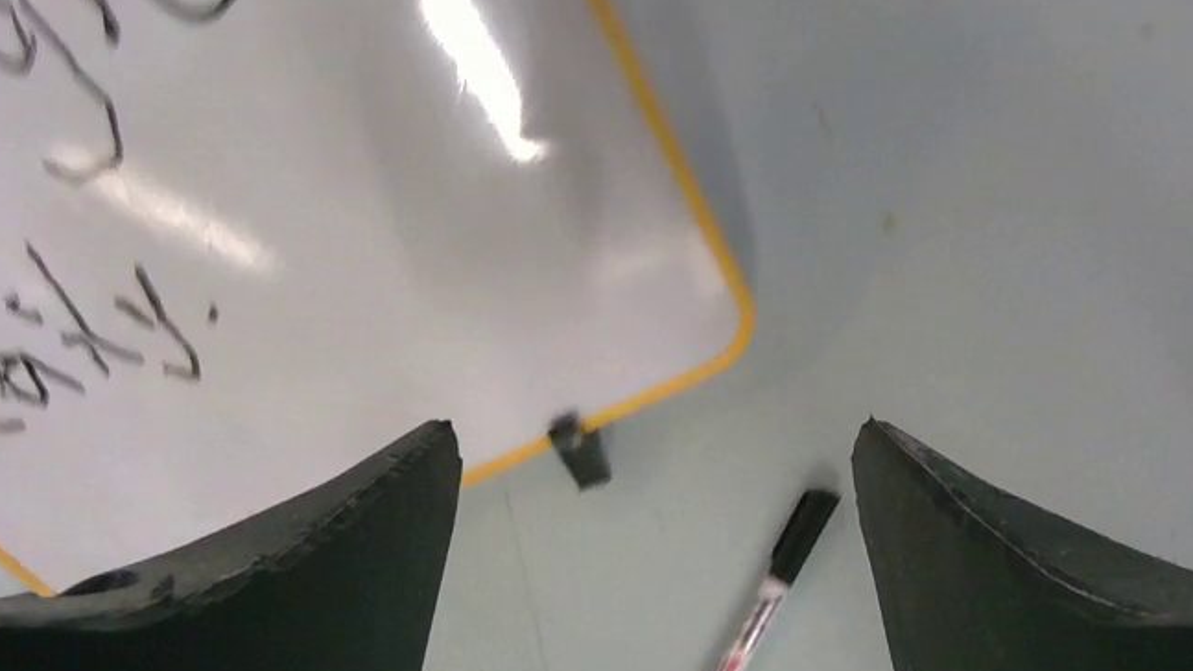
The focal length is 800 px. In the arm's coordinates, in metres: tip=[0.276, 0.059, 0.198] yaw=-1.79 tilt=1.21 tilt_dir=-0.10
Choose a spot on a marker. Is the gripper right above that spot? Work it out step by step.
Marker: at (814, 506)
Spot straight below the gripper: (798, 522)
Gap right in the picture ≈ 0.007 m
Gap up in the picture ≈ 0.006 m
Picture right, in the arm's axes = (cos(yaw), sin(yaw)) = (cos(-1.79), sin(-1.79)) = (-0.217, -0.976)
Picture up, in the arm's axes = (-sin(yaw), cos(yaw)) = (0.976, -0.217)
Move = gap right × picture right + gap up × picture up = 0.007 × (-0.217, -0.976) + 0.006 × (0.976, -0.217) = (0.004, -0.008) m
Target = tip + move = (0.276, 0.059) + (0.004, -0.008) = (0.280, 0.051) m
Distance to move = √(0.004² + (-0.008)²) = 0.009 m
Lined up (within 0.02 m)? 0.009 < 0.02, so yes
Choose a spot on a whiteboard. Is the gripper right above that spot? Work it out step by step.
Whiteboard: at (294, 214)
Spot straight below the gripper: (798, 522)
Gap right in the picture ≈ -0.158 m
Gap up in the picture ≈ 0.103 m
Picture right, in the arm's axes = (cos(yaw), sin(yaw)) = (cos(-1.79), sin(-1.79)) = (-0.217, -0.976)
Picture up, in the arm's axes = (-sin(yaw), cos(yaw)) = (0.976, -0.217)
Move = gap right × picture right + gap up × picture up = -0.158 × (-0.217, -0.976) + 0.103 × (0.976, -0.217) = (0.135, 0.132) m
Target = tip + move = (0.276, 0.059) + (0.135, 0.132) = (0.411, 0.191) m
Distance to move = √(0.135² + 0.132²) = 0.189 m
Lined up (within 0.02 m)? 0.189 ≥ 0.02, so no
